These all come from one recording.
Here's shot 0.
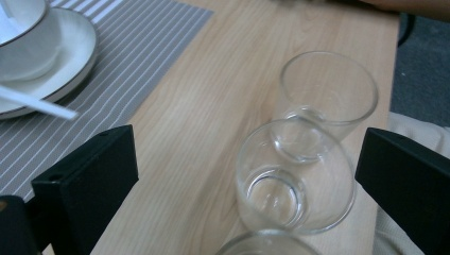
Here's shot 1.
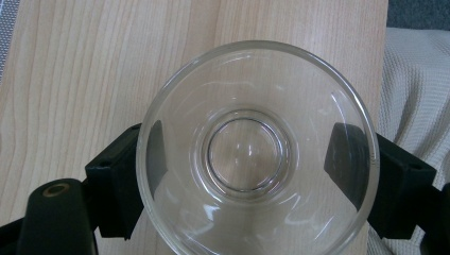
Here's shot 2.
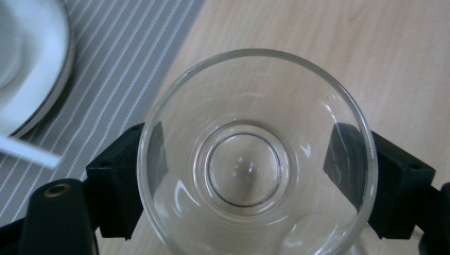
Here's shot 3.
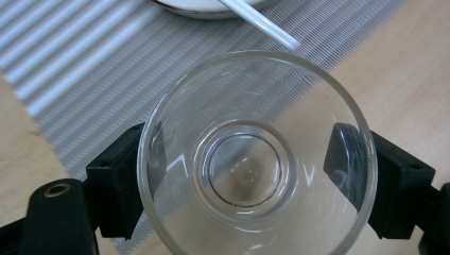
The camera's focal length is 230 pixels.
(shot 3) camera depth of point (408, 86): 17.6cm.
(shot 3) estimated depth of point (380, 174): 7.3cm.
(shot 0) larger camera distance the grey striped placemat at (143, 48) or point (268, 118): The grey striped placemat at (143, 48).
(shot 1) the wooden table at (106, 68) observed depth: 16.7cm.
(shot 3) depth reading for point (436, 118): 16.9cm.
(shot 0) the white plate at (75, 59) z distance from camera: 28.4cm.
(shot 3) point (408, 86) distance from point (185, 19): 19.4cm.
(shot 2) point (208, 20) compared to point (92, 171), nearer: Point (92, 171).
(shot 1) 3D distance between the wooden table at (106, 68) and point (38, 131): 6.6cm.
